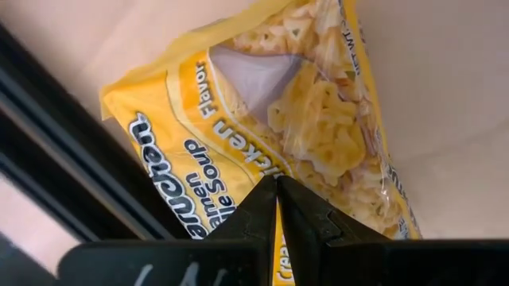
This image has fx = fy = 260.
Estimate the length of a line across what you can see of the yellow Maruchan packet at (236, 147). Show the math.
Actual span ≈ 9.9 cm
Edges: (148, 172), (379, 107)
Span in pixels = √((379 − 148)² + (172 − 107)²) = 240 px
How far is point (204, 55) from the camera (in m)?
0.092
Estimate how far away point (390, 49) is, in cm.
10.1
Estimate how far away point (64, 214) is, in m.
0.168
